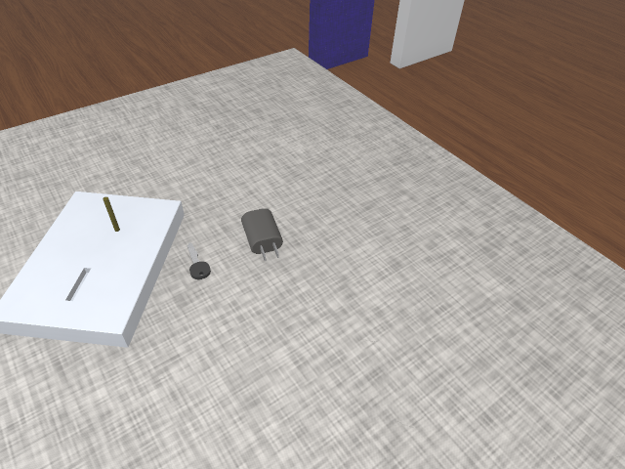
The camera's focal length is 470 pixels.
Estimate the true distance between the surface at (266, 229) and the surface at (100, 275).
~152mm

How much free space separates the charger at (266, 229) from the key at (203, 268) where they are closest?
~41mm

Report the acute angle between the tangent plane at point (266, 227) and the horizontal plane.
~2 degrees

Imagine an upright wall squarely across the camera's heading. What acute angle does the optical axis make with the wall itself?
~44 degrees

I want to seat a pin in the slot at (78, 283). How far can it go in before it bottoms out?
~7mm

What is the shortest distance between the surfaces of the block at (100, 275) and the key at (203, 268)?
~17mm

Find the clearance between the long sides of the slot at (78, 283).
~6mm

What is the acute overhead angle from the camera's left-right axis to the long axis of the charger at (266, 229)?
~71 degrees

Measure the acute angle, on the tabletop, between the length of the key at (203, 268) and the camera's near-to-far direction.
~26 degrees

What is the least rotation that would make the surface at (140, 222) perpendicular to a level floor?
~90 degrees

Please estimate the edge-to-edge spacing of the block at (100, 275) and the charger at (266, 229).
~63mm

